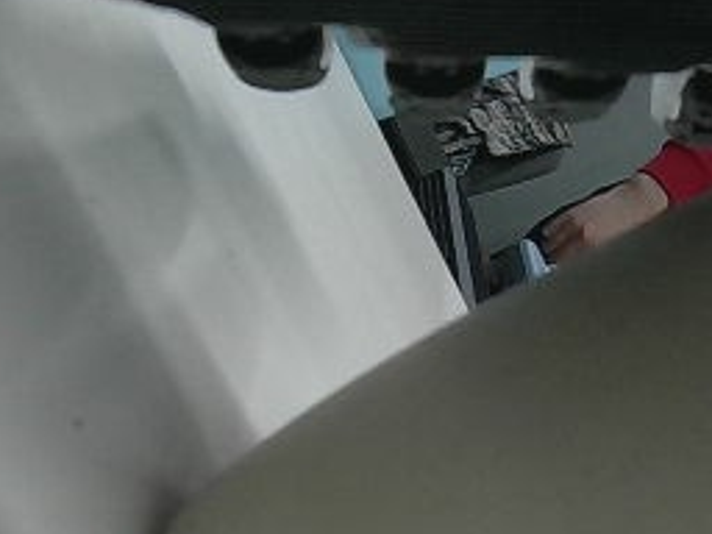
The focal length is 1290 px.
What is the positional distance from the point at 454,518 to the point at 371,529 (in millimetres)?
12

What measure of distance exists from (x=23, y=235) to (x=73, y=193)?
0.024 metres

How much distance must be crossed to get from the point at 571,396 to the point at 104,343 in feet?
0.278

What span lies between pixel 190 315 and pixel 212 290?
0.058 ft

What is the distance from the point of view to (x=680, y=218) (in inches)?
5.16

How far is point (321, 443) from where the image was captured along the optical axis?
0.496 ft

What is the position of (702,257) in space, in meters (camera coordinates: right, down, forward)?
(0.034, -0.001, 0.125)

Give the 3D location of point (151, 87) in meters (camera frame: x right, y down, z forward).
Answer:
(-0.040, -0.035, 0.259)

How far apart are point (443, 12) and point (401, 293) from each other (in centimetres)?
32.0

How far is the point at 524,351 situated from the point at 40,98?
0.104 m

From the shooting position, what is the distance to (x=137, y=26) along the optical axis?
26.8 cm

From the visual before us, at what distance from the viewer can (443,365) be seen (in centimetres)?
14.2

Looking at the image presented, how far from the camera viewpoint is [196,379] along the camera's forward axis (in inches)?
8.45

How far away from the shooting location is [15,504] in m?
0.147

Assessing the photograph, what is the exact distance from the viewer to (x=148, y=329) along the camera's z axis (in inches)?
8.12

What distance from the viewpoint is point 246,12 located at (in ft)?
0.317

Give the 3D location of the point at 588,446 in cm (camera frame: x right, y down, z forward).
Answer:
(2.3, 1.8, 12.4)

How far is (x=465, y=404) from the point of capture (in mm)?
135
